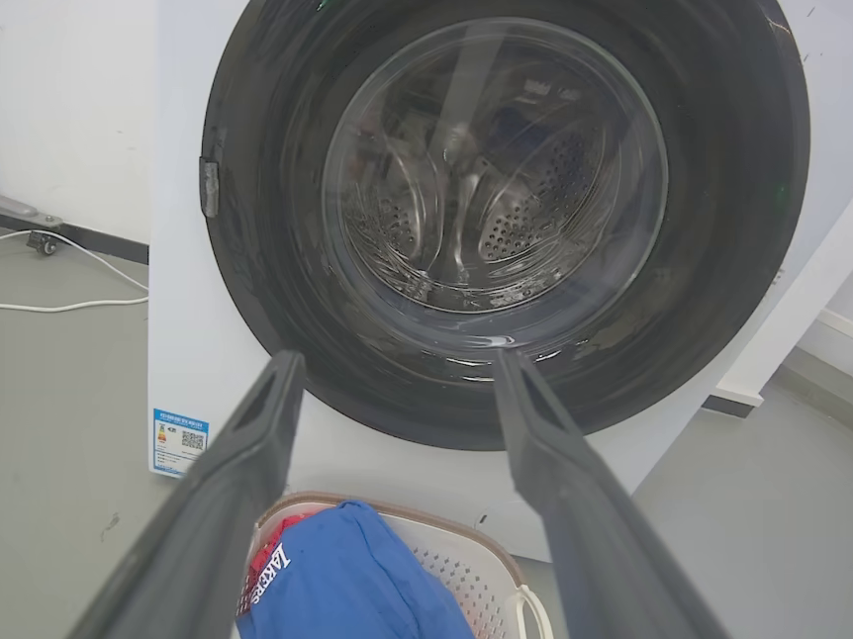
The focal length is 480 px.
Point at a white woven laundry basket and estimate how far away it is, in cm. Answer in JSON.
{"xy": [463, 558], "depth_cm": 56.4}
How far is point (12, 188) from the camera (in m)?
1.05
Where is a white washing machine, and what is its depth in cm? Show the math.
Position in the image: (472, 172)
Edge pixels: (150, 275), (794, 275)
Apparent size = 794 − 150 = 644 px
True size ≈ 62.8 cm
Depth = focal length × true size / apparent size = 480 × 62.8 / 644 = 46.8 cm
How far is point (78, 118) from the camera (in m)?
0.97
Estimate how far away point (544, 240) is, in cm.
49.2
